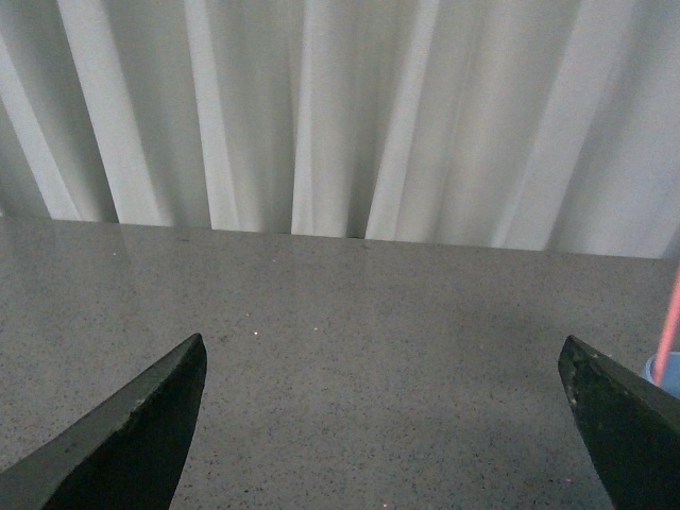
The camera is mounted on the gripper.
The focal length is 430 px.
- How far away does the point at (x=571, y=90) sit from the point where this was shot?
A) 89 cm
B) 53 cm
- B) 53 cm
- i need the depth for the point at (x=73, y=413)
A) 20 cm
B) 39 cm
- B) 39 cm
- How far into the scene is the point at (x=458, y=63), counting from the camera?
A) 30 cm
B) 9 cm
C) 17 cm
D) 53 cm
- D) 53 cm
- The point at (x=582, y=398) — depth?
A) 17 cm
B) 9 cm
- B) 9 cm
